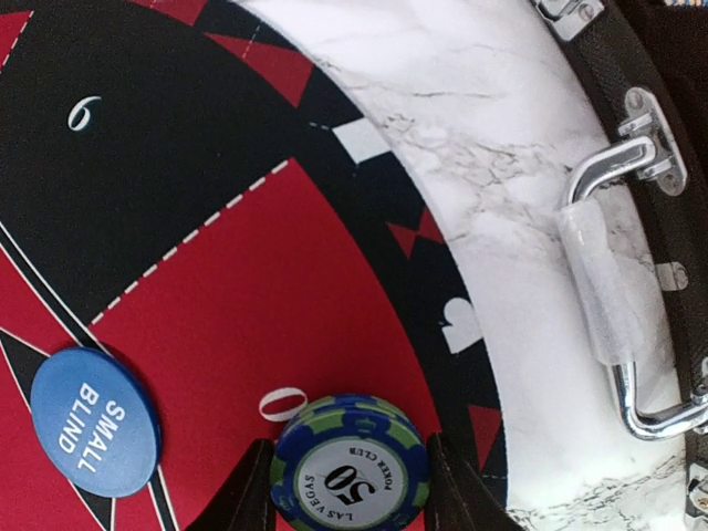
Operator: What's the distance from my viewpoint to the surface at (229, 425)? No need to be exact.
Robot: The surface at (229, 425) sits about 96 millimeters away.
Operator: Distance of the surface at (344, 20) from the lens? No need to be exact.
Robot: Approximately 106 millimeters.
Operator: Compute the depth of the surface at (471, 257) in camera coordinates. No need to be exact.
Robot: I'd estimate 105 millimeters.
